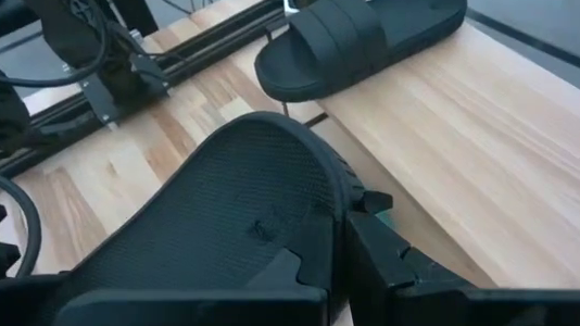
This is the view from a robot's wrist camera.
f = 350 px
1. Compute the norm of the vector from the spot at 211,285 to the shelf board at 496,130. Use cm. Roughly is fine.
28
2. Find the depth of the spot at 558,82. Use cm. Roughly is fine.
32
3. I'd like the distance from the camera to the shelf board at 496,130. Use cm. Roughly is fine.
30
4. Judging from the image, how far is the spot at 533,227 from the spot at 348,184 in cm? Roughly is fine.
22
